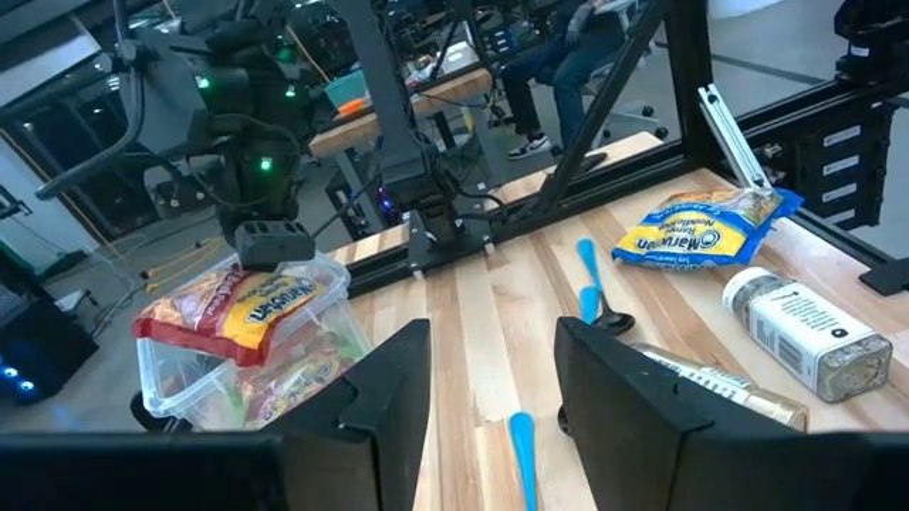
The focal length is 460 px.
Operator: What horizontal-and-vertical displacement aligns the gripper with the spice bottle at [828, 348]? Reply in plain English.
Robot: Translate 9.2in right and 4.0in down.
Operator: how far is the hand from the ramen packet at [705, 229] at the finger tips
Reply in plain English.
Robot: About 16.0in straight-line.
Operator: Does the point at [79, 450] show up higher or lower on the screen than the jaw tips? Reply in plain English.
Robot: The point at [79, 450] is lower in the photo.
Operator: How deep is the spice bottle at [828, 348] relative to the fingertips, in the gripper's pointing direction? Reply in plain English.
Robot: It's 6.5in.
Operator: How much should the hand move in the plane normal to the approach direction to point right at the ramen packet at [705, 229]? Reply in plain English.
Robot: Move the gripper 8.9in right and 2.6in down.
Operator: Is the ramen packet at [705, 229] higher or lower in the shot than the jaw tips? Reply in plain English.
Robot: The ramen packet at [705, 229] is higher in the shot.
